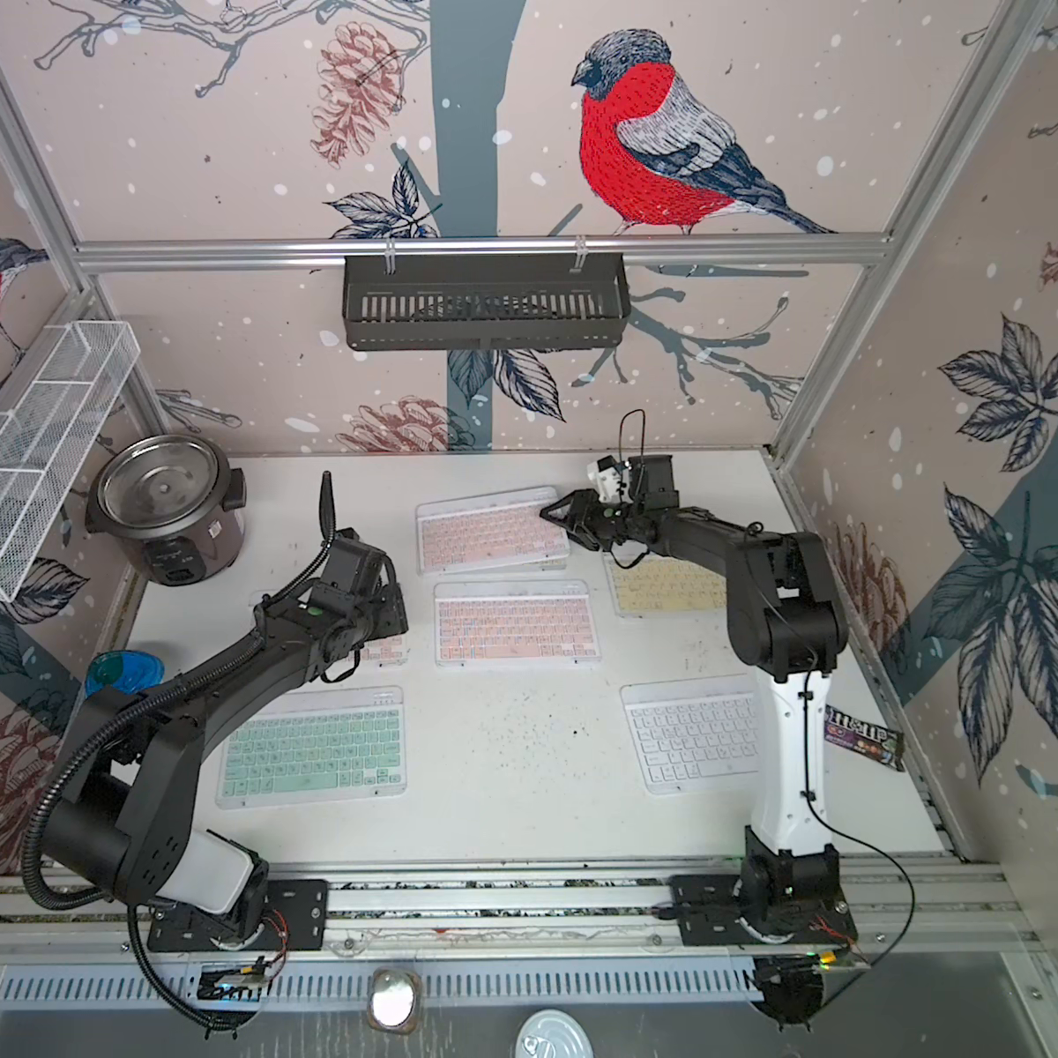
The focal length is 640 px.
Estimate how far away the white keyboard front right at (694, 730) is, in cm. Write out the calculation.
Endpoints: (684, 676), (703, 785)
Real size ≈ 15.1 cm
Size in the image = √((703 − 684)² + (785 − 676)²) = 111 px
Depth = focal length × real size / size in the image = 640 × 15.1 / 111 = 87.1 cm
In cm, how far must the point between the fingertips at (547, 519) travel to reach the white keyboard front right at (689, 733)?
38.4
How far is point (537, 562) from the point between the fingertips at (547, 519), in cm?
7.4
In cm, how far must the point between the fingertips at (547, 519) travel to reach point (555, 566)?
7.9
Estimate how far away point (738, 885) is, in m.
0.75
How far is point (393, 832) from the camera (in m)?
0.84
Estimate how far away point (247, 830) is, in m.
0.83
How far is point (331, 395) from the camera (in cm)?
118.8
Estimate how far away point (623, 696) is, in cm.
91.8
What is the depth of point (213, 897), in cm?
60.5
